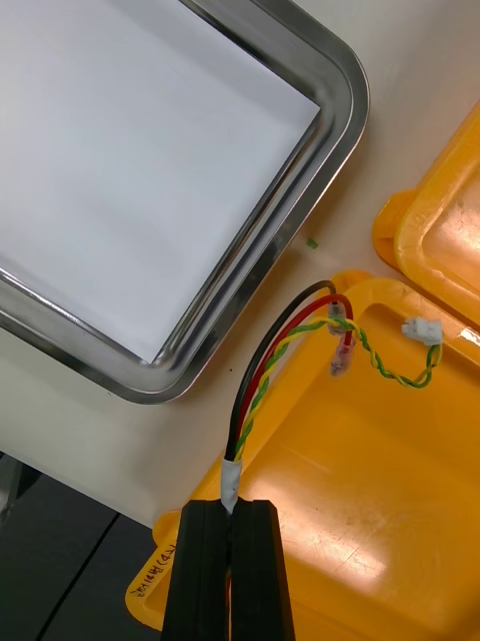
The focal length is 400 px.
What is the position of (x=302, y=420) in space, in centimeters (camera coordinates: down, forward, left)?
(7.9, 31.1, -5.6)

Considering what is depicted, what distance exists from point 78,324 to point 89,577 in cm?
124.7

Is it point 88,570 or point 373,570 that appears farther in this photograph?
point 88,570

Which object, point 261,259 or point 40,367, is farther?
point 40,367

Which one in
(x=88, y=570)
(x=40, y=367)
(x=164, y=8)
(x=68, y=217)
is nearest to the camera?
(x=164, y=8)

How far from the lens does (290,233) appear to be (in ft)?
0.795

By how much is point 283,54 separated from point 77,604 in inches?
60.77

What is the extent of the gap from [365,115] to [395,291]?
10.1 cm

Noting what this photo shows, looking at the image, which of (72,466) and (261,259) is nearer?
(261,259)

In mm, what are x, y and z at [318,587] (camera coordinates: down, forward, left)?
(245, 359, -80)

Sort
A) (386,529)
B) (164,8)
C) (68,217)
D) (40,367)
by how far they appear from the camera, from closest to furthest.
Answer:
(164,8) < (68,217) < (40,367) < (386,529)

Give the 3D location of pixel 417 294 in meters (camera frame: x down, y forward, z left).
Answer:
(-0.014, 0.214, -0.101)

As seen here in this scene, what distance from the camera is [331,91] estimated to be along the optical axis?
0.760 ft

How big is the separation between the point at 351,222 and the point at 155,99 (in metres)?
0.151

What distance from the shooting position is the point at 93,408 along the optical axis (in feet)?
1.052

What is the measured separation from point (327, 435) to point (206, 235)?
181 mm

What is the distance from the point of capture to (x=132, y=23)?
0.237 meters

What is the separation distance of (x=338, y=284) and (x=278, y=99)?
0.125 m

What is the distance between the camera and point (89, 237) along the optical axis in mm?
275

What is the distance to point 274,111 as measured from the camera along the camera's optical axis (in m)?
0.247

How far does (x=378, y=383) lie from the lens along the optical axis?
0.983 ft

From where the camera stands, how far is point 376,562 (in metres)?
0.349

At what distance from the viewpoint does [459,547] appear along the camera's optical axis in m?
0.340
